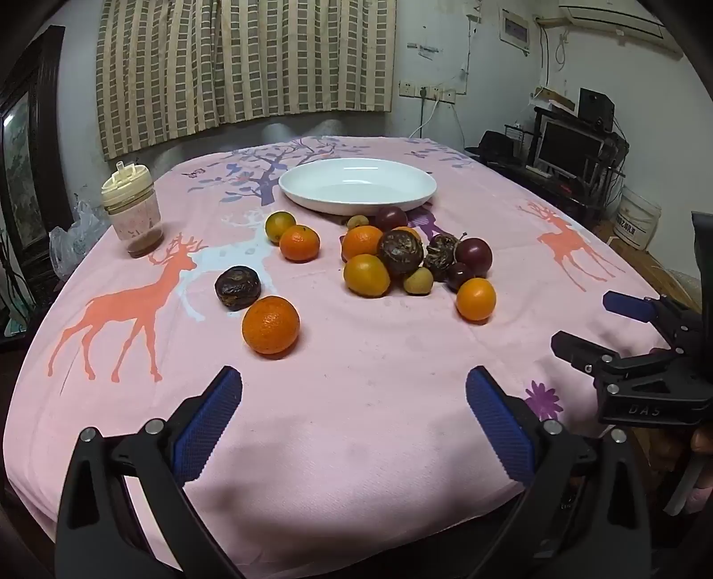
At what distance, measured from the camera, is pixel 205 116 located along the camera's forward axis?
808mm

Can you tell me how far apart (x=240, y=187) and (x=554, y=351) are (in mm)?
549

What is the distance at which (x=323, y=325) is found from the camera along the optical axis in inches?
8.62

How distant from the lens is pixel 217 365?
185 mm

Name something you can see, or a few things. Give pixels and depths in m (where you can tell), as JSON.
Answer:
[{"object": "white oval plate", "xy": [356, 184], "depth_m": 0.471}, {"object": "monitor", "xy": [568, 147]}, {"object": "lidded cup", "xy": [131, 209], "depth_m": 0.262}, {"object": "plastic bag", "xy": [74, 235]}]

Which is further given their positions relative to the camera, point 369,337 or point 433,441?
point 369,337

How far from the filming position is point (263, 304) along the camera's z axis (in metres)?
0.192

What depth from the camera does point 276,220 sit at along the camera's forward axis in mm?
306

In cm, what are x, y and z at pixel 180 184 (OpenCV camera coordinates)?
(-41.0, -26.0, 52.2)

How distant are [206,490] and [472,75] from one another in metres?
1.829

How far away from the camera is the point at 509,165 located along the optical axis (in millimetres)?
1083

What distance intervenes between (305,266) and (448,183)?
38.6 cm

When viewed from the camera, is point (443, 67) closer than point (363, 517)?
No

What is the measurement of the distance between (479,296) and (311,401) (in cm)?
15.3

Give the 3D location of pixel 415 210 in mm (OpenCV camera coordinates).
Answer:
(95, -124, 395)

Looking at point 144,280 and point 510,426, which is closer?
point 510,426

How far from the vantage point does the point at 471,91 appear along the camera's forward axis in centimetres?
114.3

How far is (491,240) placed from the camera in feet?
1.106
